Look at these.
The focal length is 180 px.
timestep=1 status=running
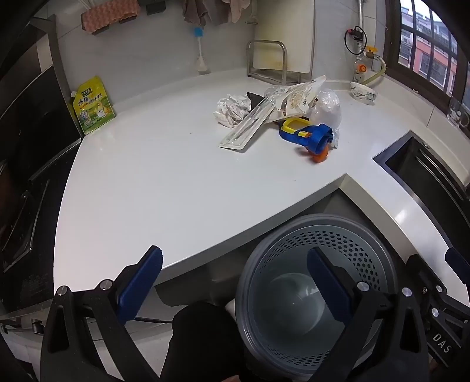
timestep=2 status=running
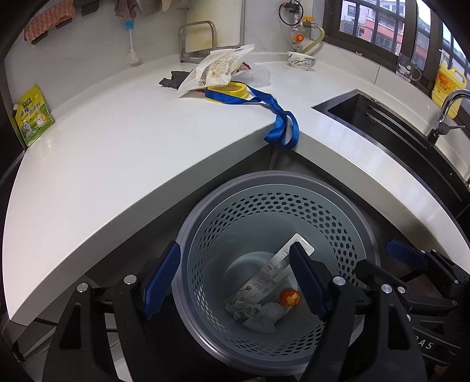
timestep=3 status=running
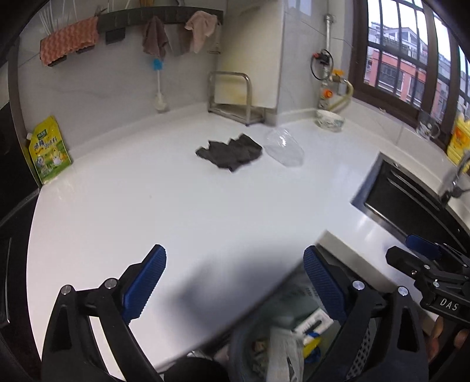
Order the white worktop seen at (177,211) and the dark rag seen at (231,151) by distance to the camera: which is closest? The white worktop.
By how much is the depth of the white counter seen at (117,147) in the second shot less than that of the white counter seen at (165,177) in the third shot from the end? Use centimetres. 6.1 cm.
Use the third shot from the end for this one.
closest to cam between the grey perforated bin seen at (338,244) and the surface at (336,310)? The surface at (336,310).
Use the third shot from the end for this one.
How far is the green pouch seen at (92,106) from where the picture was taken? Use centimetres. 39.2 cm.
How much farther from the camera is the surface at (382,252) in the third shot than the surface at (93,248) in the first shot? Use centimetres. 2.7 cm.
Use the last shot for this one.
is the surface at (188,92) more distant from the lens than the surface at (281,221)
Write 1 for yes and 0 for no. 1
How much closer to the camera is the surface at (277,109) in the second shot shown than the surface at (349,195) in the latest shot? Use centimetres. 7.0 cm.
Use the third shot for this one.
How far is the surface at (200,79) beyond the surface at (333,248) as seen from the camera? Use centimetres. 30.3 cm.
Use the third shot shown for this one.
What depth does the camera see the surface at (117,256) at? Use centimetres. 19.3 cm.
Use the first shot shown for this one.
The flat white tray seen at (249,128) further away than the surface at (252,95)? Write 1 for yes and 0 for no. 0
